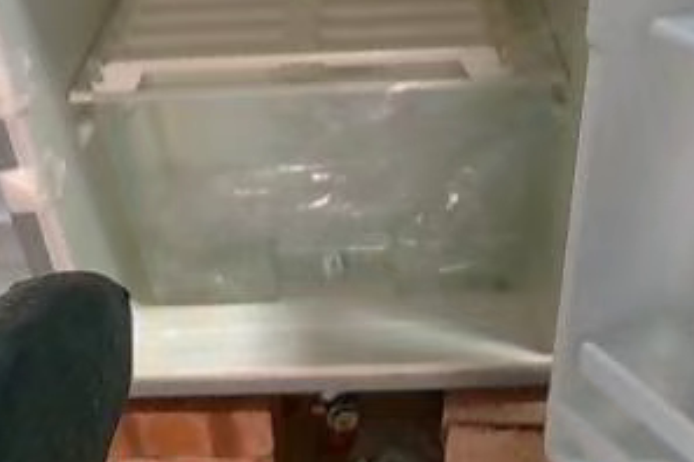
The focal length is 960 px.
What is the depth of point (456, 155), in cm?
78.7
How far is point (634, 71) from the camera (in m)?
0.487
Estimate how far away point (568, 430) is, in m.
0.648
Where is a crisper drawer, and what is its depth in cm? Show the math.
Pixel: (267, 187)
Edges: (120, 194), (545, 181)
Size in pixels = √((545 - 120)² + (194 - 181)²) = 425 px
Actual size ≈ 36.0 cm
Depth = focal length × actual size / size in pixels = 960 × 36.0 / 425 = 81.3 cm
